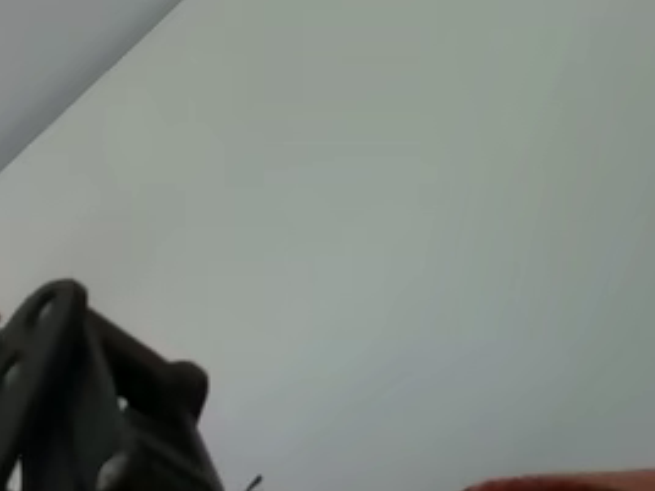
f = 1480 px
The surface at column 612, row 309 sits 21.3 inches from the camera.
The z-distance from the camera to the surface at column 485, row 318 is 22.5 inches.
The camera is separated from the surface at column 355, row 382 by 23.1 inches.
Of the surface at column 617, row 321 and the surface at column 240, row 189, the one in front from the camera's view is the surface at column 617, row 321.
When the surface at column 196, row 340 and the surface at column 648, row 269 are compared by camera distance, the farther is the surface at column 196, row 340.
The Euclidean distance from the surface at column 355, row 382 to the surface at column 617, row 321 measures 4.3 inches.
